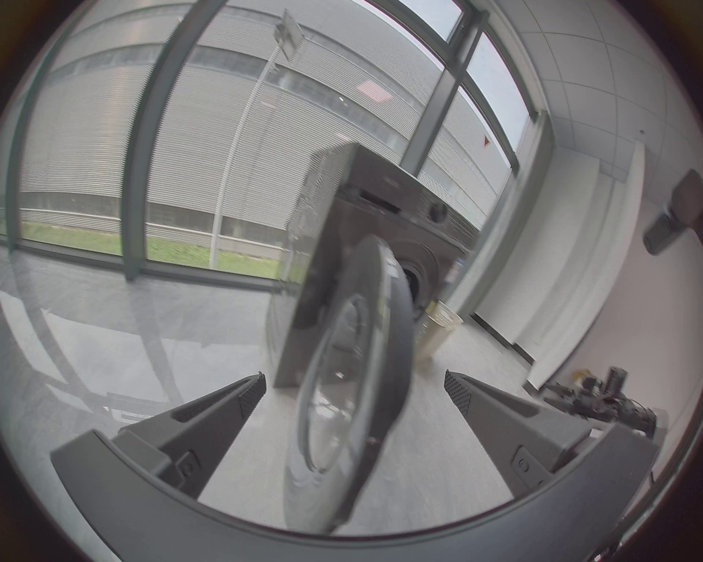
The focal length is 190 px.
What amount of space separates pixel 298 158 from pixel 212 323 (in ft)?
3.16

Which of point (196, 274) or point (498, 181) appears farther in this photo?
point (498, 181)

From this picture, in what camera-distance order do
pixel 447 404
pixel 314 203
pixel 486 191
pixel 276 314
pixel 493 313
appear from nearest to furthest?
pixel 314 203 < pixel 276 314 < pixel 447 404 < pixel 486 191 < pixel 493 313

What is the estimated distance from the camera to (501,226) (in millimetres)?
1695

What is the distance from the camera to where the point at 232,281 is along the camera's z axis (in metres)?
1.04

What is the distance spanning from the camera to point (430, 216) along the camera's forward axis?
0.48 m

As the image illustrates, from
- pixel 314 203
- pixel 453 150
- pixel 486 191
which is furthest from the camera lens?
pixel 486 191

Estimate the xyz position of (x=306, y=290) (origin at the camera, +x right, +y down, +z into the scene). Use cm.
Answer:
(-11.0, 2.4, 46.1)

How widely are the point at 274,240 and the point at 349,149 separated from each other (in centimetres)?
90.4

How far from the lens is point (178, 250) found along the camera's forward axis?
2.827 feet

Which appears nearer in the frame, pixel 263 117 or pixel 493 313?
pixel 263 117

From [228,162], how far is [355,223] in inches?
34.17

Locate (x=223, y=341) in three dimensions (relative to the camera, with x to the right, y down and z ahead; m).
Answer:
(-0.566, 0.269, 0.726)

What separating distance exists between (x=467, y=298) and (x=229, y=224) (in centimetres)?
237.0

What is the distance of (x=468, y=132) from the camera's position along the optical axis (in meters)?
1.14

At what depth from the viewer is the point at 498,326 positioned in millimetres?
2144

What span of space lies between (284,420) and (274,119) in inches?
53.01

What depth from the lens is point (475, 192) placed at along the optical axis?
1.54m

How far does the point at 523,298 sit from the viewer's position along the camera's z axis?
189.0 centimetres

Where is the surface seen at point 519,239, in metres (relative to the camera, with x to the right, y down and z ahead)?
(2.196, -0.544, 1.939)

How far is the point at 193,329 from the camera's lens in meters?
0.69

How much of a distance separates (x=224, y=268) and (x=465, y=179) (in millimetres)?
2002

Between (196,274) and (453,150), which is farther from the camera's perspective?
(453,150)
